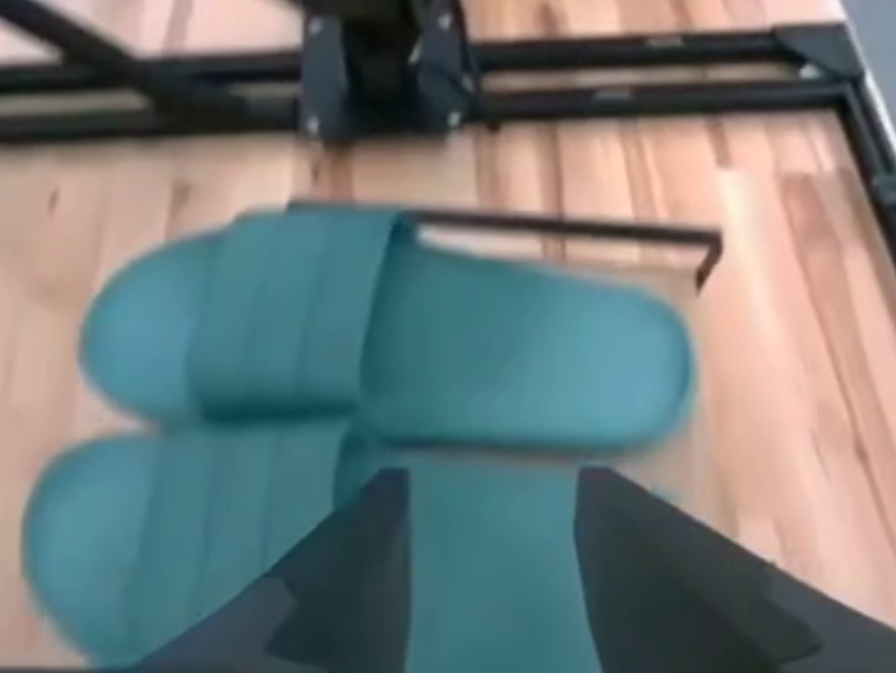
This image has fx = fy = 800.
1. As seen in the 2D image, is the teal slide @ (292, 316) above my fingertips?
Yes.
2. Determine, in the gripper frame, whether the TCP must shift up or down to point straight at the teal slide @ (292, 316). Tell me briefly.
The gripper should go down.
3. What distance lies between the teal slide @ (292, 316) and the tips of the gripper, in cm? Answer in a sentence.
Distance from the claw tips to the teal slide @ (292, 316) is estimated at 21.2cm.
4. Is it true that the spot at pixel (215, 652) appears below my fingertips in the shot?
Yes.
